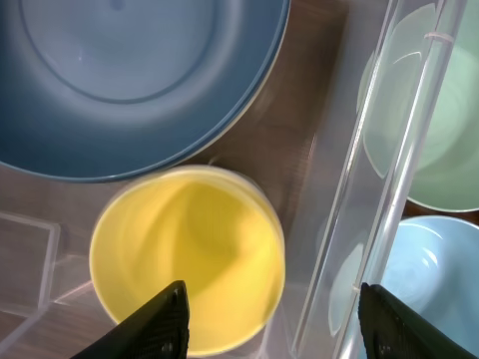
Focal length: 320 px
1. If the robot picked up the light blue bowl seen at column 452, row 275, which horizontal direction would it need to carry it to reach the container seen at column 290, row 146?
left
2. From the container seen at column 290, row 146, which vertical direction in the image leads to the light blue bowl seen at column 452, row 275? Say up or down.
down
